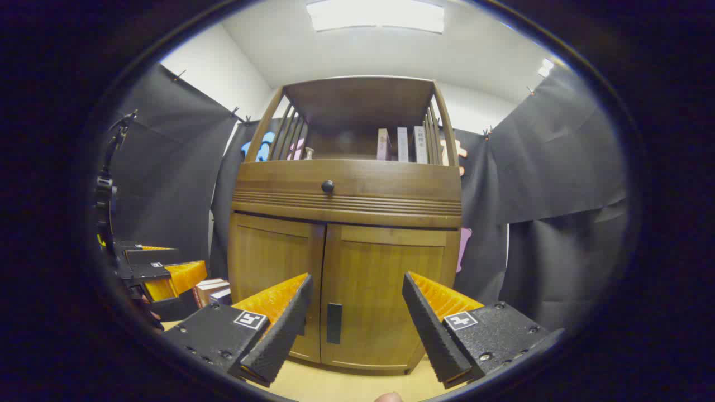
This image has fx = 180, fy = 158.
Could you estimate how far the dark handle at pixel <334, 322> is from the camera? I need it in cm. 30.2 cm
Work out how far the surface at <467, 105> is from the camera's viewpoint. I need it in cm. 114.1 cm
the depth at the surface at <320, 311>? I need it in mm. 313 mm
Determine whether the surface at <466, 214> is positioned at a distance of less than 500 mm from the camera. nope
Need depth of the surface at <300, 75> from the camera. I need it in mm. 1284 mm
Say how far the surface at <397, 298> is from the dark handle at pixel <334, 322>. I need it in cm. 15.0 cm
